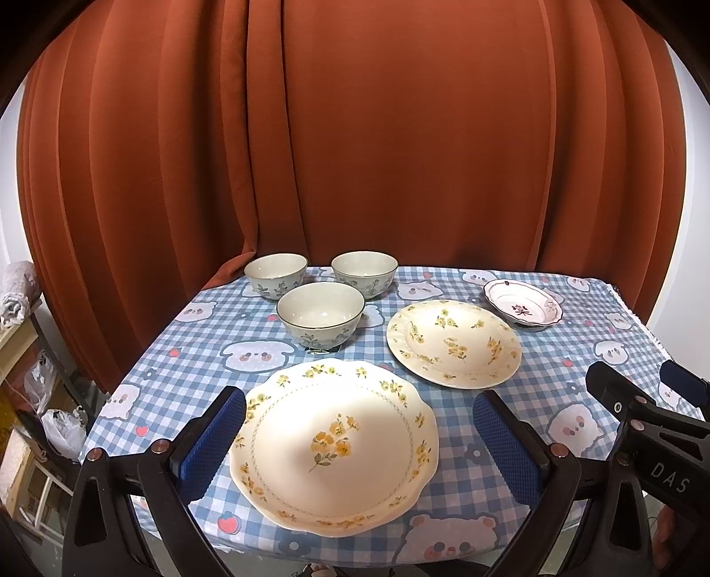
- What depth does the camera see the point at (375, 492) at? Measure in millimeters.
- 215mm
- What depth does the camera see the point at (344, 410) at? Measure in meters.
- 0.304m
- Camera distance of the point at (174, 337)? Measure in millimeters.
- 424mm
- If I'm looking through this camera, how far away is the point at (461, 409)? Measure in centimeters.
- 30.9cm
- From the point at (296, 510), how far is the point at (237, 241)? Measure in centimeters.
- 60.4cm
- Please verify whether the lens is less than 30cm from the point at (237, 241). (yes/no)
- No
